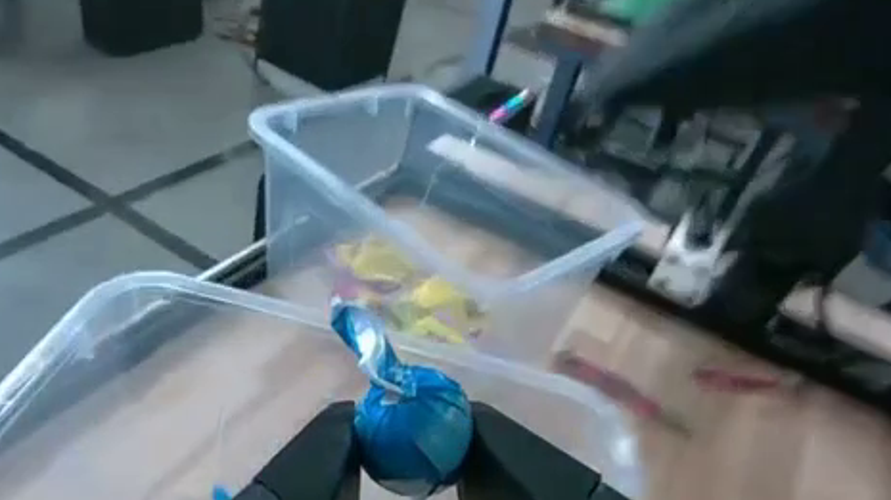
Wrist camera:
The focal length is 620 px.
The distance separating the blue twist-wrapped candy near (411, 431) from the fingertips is 1.9 centimetres.
